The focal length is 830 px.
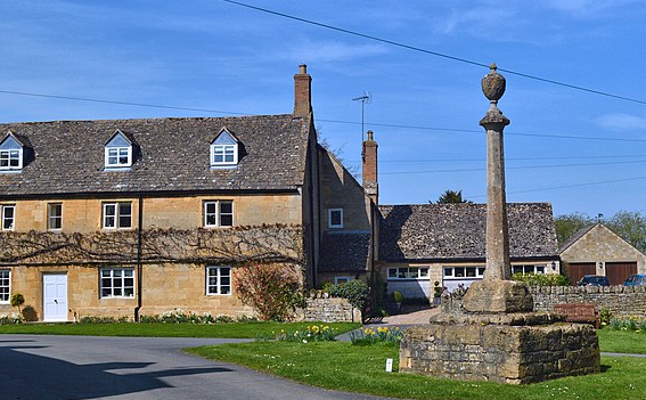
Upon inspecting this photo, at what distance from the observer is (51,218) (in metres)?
40.3

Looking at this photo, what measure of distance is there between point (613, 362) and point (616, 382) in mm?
3551

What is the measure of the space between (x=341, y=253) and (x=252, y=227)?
6.07 m

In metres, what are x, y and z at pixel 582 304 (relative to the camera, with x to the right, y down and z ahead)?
(9.42, 3.80, 29.65)

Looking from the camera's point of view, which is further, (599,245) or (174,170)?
(599,245)

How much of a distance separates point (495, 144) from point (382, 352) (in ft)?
20.4

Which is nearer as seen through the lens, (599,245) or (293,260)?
(293,260)

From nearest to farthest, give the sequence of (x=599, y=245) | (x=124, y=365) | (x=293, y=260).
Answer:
1. (x=124, y=365)
2. (x=293, y=260)
3. (x=599, y=245)

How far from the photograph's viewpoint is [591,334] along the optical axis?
16642 mm

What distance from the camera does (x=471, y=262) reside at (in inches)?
1814

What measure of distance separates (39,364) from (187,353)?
4.16 metres

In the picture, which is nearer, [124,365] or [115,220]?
[124,365]

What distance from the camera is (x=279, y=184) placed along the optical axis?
38400 millimetres

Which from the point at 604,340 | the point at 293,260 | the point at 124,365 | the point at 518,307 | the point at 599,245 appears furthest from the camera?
the point at 599,245

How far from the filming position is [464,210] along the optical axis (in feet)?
164

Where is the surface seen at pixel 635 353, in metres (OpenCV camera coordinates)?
(8.64, 4.26, 22.53)

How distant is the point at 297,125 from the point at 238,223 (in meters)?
5.99

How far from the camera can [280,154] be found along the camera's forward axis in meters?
39.8

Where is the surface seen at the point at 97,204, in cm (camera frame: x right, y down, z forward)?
(-1064, 22, 3993)

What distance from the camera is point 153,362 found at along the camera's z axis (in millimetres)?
19485

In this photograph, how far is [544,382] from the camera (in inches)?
595

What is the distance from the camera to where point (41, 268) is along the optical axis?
39.9 metres

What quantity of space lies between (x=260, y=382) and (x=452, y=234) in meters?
32.8
